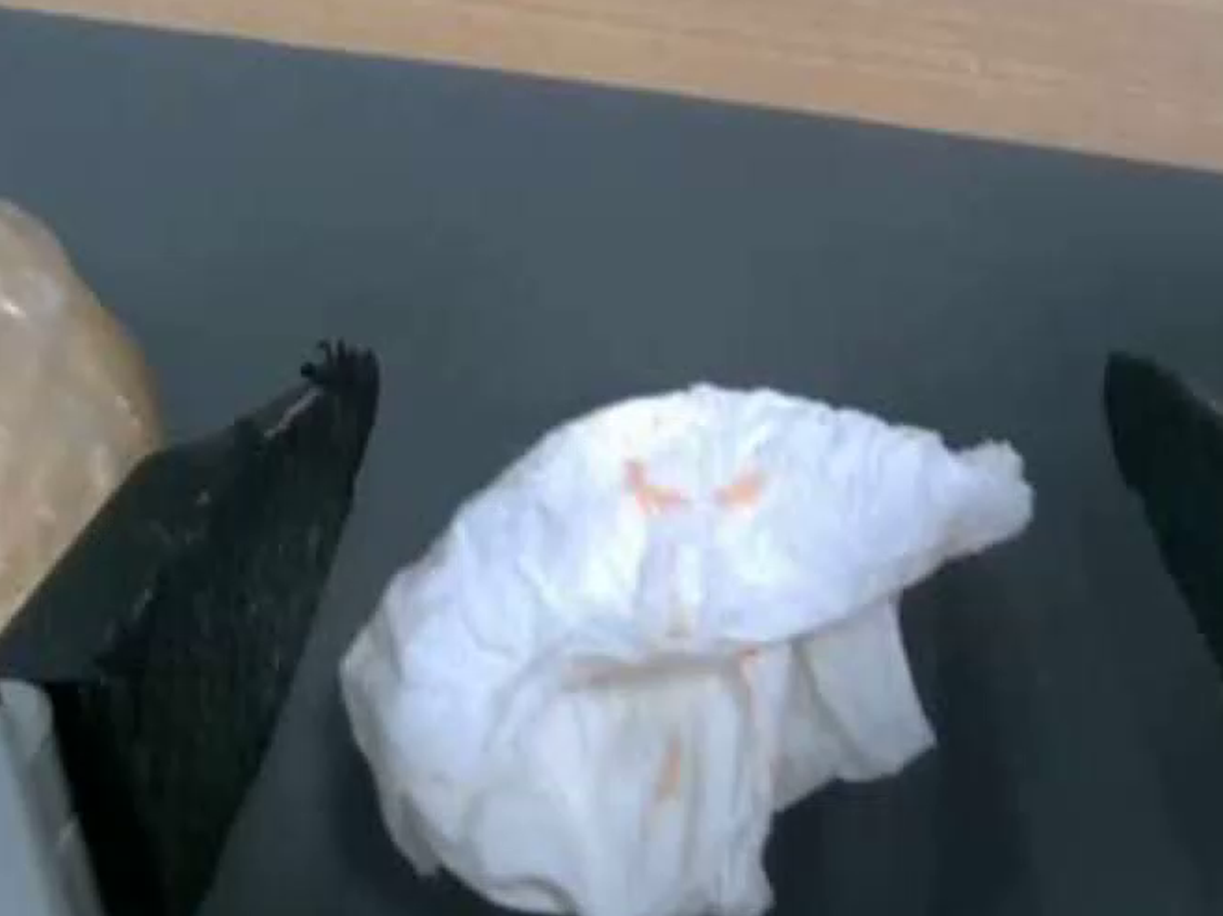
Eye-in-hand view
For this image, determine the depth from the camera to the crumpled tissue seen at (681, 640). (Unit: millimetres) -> 103 mm
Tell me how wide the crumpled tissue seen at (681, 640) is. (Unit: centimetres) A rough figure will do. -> 6 cm
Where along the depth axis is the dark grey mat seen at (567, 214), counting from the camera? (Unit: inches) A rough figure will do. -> 7 in
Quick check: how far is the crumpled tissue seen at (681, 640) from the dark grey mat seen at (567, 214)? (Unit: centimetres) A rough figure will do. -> 10 cm
